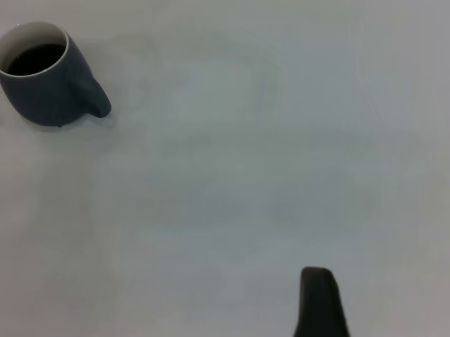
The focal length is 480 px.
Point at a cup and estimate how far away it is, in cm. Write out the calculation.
Position in the image: (44, 80)
Edge pixels: (9, 101), (84, 57)
Size in the image = sqrt((84 - 9)**2 + (101 - 57)**2) = 87 px
Actual size ~ 9.4 cm
Distance = focal length * actual size / size in the image = 480 * 9.4 / 87 = 51.9 cm
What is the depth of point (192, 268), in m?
0.484
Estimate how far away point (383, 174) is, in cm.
53.9
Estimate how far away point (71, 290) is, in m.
0.473
